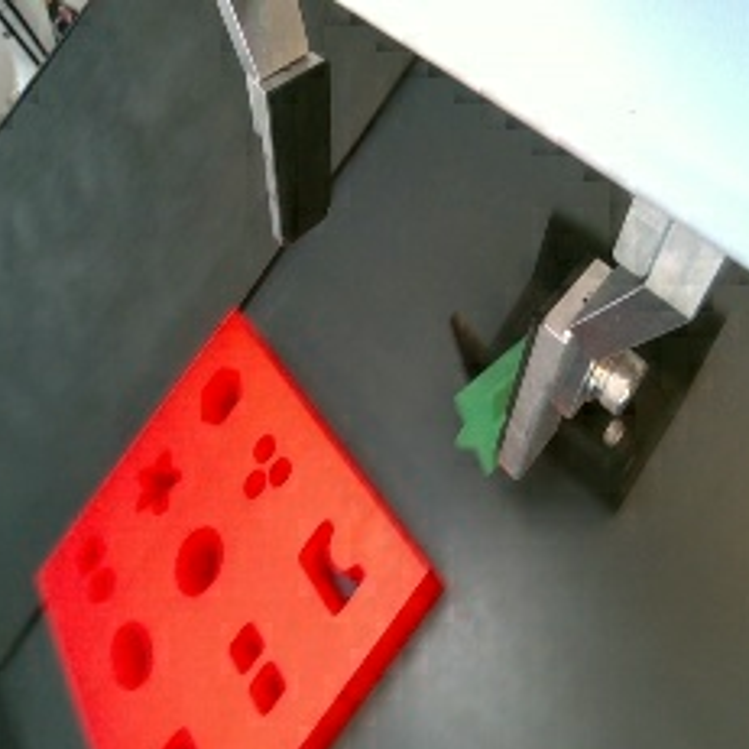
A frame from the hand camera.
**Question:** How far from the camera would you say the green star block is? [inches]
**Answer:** 9.9

